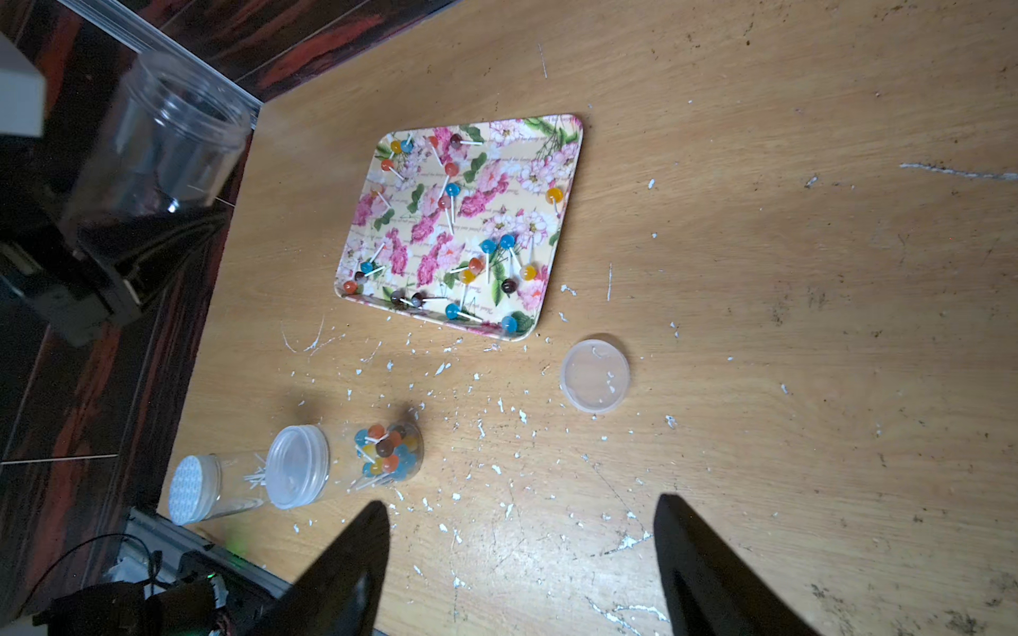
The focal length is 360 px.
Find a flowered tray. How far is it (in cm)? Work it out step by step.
Pixel: (510, 160)
Opposite edges: (431, 321), (481, 122)
Size in the image = sqrt((481 - 431)**2 + (321 - 122)**2) = 205 px
Physical size ~ 21.5 cm
Distance from the camera = focal length * physical size / size in the image = 360 * 21.5 / 205 = 37.8 cm
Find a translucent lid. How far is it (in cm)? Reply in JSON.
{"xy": [196, 478], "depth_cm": 31.7}
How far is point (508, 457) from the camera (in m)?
0.313
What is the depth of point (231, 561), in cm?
44.9
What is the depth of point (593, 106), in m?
0.351
